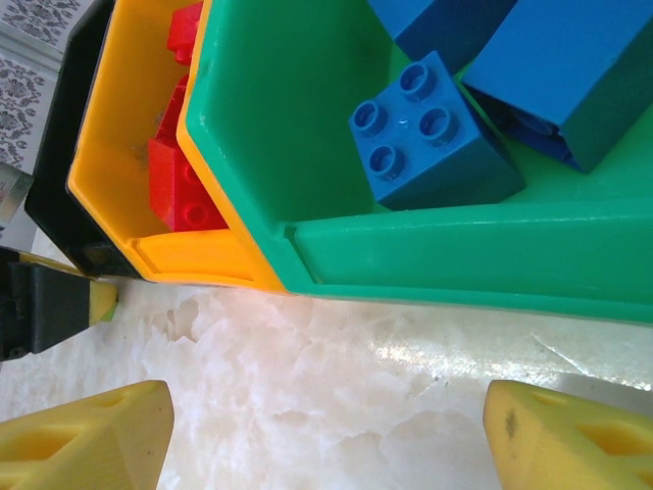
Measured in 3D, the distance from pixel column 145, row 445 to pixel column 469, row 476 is 90 mm.
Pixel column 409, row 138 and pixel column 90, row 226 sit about 280 mm from each other.
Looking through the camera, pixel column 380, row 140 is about 110 mm away.
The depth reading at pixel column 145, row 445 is 81 mm.
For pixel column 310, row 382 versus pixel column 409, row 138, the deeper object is pixel column 310, row 382.
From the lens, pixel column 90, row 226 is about 300 mm away.
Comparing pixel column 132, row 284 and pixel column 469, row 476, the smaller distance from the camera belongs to pixel column 469, row 476.
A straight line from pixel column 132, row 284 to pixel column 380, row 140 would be 274 mm long.
